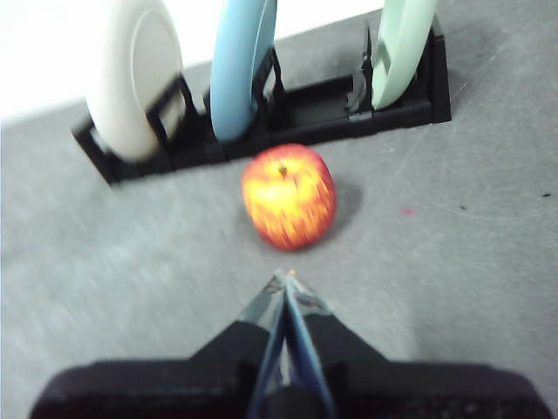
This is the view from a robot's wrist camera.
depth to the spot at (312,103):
48 centimeters
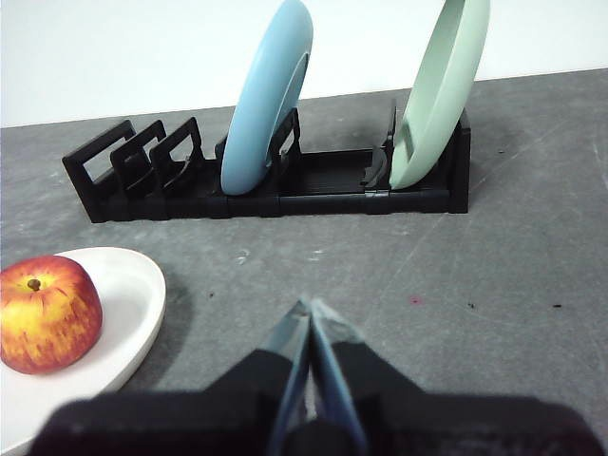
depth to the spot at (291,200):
42 centimeters
